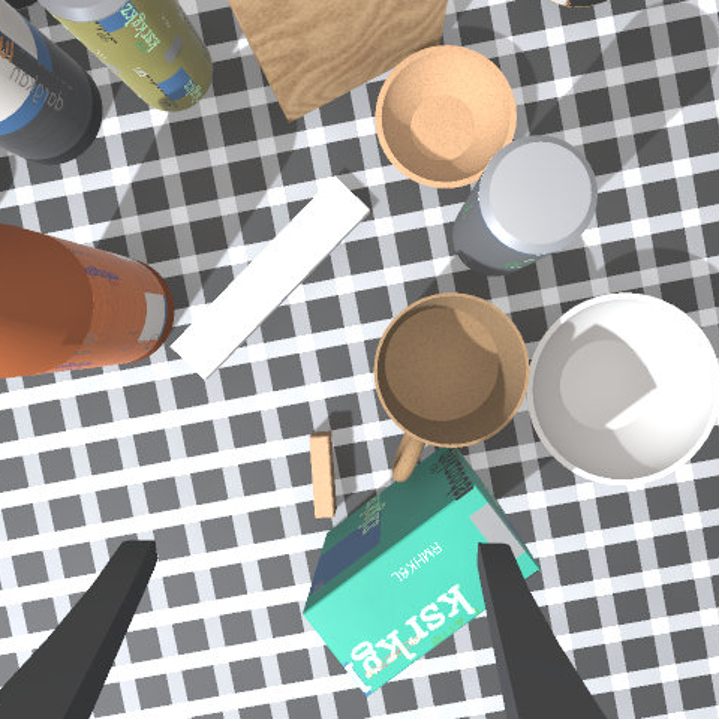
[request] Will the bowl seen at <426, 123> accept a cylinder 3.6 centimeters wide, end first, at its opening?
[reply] yes
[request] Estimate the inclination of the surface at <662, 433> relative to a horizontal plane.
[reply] 49 degrees
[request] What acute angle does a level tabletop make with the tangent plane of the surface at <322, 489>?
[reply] 1 degree
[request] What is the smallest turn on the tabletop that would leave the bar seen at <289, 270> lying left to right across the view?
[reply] 45 degrees
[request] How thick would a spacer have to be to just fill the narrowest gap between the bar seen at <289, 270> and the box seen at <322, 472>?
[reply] 7.3 centimeters
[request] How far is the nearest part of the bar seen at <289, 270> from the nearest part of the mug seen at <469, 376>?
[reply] 6.3 centimeters
